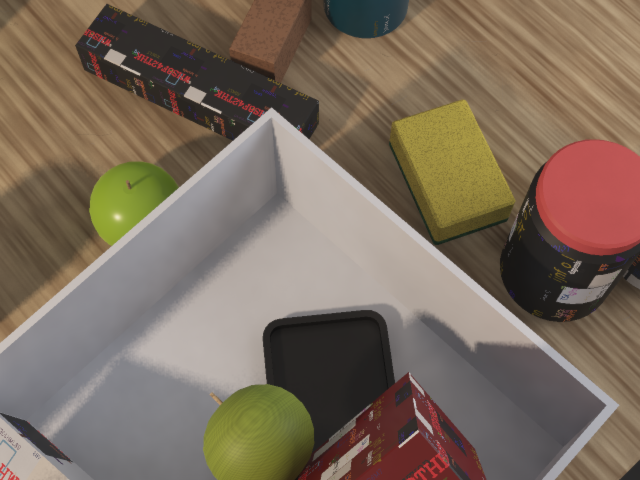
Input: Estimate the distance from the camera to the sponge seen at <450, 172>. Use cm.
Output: 77.5 centimeters
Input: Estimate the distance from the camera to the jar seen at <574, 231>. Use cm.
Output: 64.2 centimeters
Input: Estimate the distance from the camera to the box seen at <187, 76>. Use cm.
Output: 80.5 centimeters
